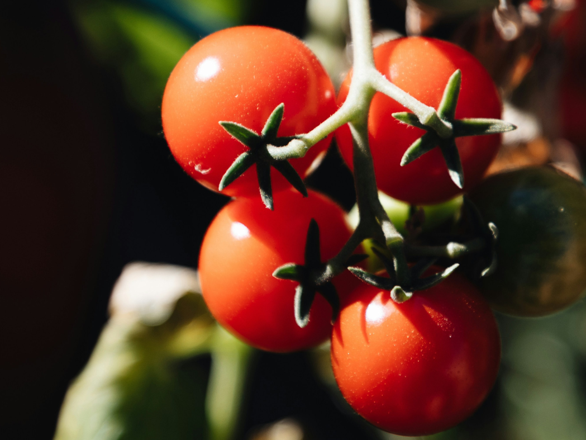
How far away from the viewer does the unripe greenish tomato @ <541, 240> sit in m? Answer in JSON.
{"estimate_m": 0.125}
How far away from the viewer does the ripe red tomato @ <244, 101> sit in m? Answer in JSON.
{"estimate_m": 0.106}
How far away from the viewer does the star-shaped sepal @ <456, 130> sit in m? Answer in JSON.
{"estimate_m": 0.104}
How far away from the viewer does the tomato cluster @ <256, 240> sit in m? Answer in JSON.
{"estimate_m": 0.117}
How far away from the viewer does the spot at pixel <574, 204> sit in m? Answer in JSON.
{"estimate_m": 0.128}
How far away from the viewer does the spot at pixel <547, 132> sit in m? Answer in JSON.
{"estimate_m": 0.180}
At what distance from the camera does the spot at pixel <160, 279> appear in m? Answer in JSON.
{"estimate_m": 0.182}
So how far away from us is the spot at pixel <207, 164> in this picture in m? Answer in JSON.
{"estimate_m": 0.109}
